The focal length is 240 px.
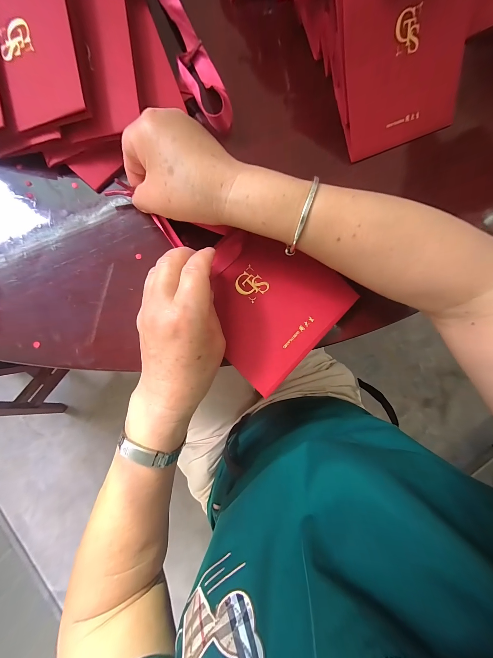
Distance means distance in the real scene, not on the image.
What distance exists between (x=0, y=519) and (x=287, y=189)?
155.1 centimetres

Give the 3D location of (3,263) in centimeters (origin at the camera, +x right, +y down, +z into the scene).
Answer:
(-22.2, -5.9, 21.7)

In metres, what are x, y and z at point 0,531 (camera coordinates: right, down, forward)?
(-0.957, 0.787, 0.922)

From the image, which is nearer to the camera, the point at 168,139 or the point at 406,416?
the point at 168,139

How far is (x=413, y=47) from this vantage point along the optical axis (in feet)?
0.77

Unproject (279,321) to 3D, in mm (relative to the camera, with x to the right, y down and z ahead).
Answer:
(33, -7, 233)

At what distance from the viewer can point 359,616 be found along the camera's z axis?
12.7 centimetres

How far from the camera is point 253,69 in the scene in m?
0.36

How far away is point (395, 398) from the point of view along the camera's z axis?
115.3 centimetres

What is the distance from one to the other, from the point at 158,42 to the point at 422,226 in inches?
11.56

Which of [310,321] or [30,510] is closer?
[310,321]

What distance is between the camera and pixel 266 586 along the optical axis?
0.17 meters

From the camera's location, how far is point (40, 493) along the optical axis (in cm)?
100.4

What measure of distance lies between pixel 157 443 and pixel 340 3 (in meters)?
0.40

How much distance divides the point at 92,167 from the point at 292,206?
0.660 feet

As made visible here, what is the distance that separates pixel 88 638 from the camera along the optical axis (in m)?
0.18

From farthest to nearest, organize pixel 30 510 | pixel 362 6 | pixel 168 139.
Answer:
1. pixel 30 510
2. pixel 362 6
3. pixel 168 139

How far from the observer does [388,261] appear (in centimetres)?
16.8

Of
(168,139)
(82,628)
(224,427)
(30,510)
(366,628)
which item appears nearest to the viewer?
(366,628)

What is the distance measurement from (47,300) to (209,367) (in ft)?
0.56

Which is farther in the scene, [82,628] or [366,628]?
[82,628]

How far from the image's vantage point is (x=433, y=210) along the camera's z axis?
0.16 metres

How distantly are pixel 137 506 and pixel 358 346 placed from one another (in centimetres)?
117.8
